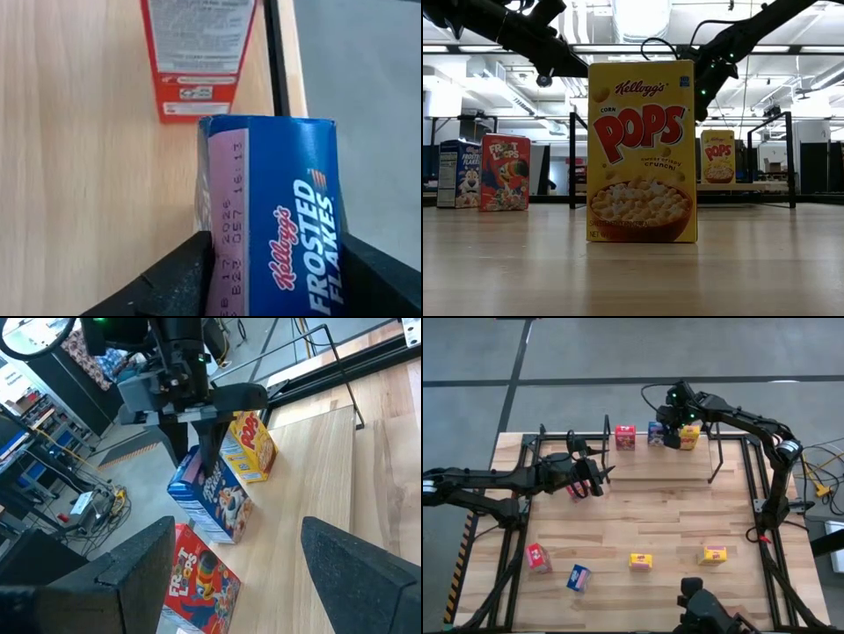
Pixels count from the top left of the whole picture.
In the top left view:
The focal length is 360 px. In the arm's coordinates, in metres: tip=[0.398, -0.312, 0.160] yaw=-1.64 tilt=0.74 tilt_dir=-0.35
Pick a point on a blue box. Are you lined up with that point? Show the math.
Blue box: at (275, 252)
Spot straight below the gripper: (281, 249)
Offset right in the image ≈ -0.011 m
Offset up in the image ≈ -0.005 m
Image right, in the arm's axes = (cos(yaw), sin(yaw)) = (cos(-1.64), sin(-1.64)) = (-0.069, -0.998)
Image up, in the arm's axes = (-sin(yaw), cos(yaw)) = (0.998, -0.069)
Move = offset right × image right + offset up × image up = -0.011 × (-0.069, -0.998) + (-0.005) × (0.998, -0.069) = (-0.004, 0.011) m
Goal = tip + move = (0.398, -0.312) + (-0.004, 0.011) = (0.394, -0.301) m
Length of the move = √((-0.004)² + 0.011²) = 0.012 m
Lined up (within 0.02 m)? 0.012 < 0.02, so yes
